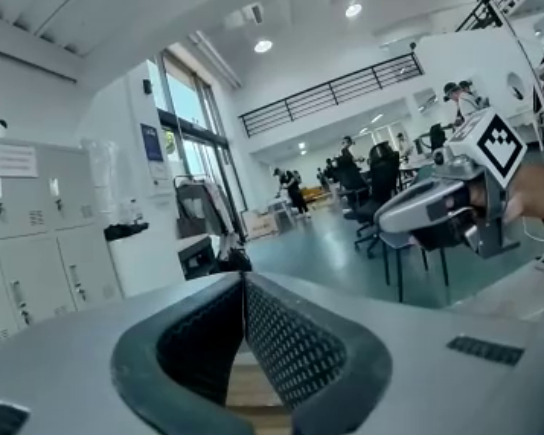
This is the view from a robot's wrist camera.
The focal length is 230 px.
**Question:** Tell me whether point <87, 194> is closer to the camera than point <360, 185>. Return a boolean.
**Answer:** true

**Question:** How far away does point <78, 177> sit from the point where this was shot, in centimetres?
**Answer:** 104 centimeters

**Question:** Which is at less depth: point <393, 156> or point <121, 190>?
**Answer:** point <121, 190>

